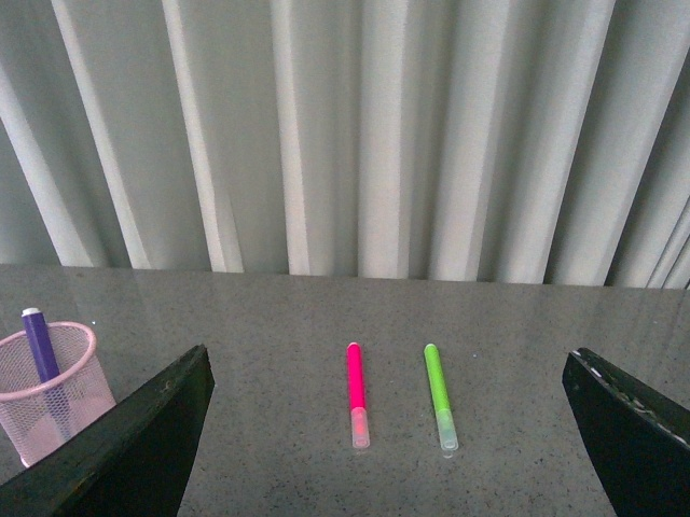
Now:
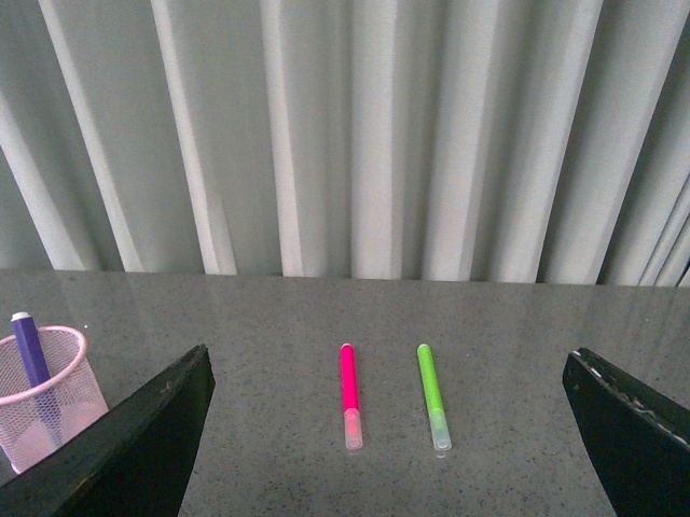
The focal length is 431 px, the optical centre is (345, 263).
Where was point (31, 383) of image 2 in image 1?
[41, 379]
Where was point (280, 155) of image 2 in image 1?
[289, 154]
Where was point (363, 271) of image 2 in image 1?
[370, 271]
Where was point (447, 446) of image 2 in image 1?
[454, 446]
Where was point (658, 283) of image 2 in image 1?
[666, 285]
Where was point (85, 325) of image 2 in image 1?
[93, 322]
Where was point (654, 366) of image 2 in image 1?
[663, 369]
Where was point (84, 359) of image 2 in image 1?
[93, 355]
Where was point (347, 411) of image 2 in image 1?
[354, 410]
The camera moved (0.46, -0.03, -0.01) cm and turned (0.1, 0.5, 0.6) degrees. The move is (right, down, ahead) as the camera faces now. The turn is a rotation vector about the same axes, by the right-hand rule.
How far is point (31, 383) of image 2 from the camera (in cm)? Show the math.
In image 1: (41, 379)
Lens distortion: small
Corrected for the turn = (41, 379) rotated by (-0.1, -0.5, -0.6) degrees = (36, 384)
Disparity in x = 36 − 31 = 5 px, too small to triangulate
Depth ≈ 35.0 cm
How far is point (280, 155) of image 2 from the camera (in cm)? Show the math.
In image 1: (289, 154)
Lens distortion: small
Corrected for the turn = (289, 154) rotated by (-0.1, -0.5, -0.6) degrees = (284, 155)
Disparity in x = 284 − 280 = 4 px, too small to triangulate
Depth ≈ 55.6 cm
